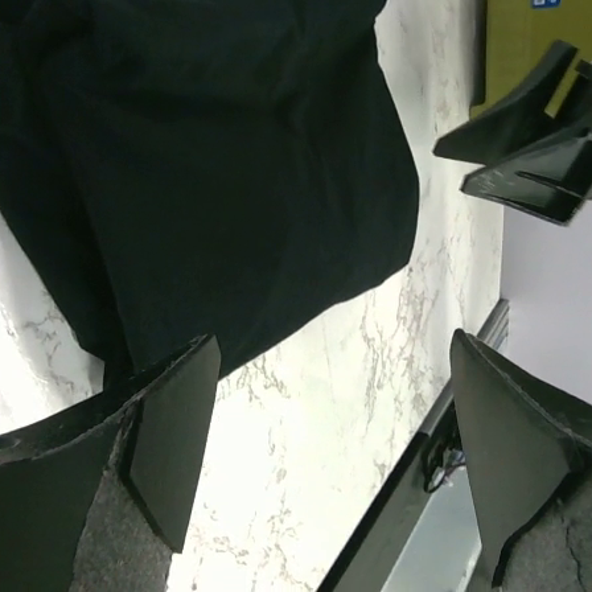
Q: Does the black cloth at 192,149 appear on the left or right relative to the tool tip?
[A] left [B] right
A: A
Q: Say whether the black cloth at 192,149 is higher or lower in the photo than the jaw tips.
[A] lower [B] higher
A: B
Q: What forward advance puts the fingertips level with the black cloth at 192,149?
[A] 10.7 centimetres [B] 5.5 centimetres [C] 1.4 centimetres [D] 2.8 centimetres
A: A
